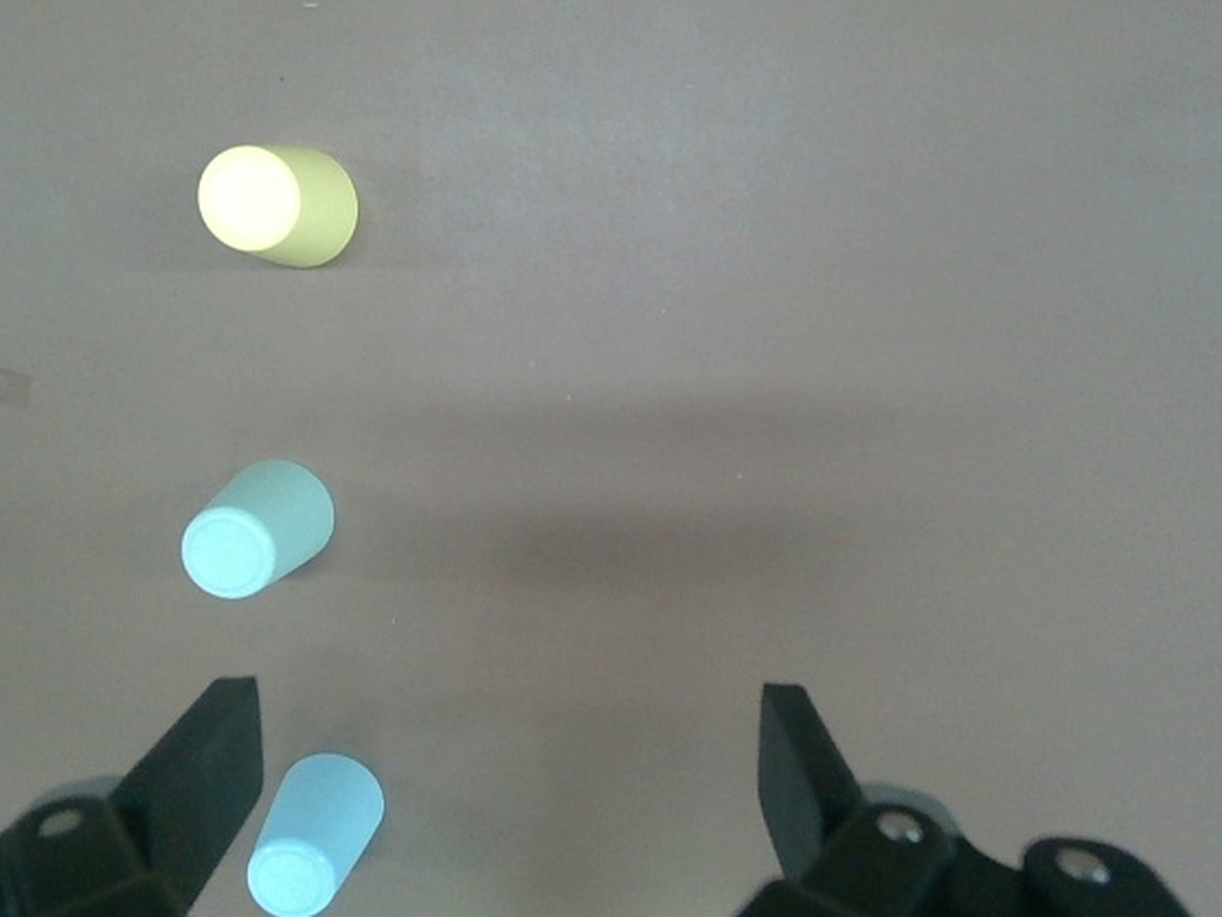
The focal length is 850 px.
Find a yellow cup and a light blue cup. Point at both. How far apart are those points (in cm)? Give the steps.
Yellow cup: pixel (275, 202), depth ~ 45.7 cm
Light blue cup: pixel (270, 521), depth ~ 49.9 cm
Difference across the image ~ 17.9 cm
Depth difference = 49.9 - 45.7 = 4.2 cm
Distance = sqrt(difference across the image**2 + depth difference**2) = sqrt(17.9**2 + 4.2**2) = 18.4 cm
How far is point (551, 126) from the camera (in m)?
0.53
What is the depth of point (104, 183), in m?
0.54
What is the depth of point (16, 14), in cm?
52.5
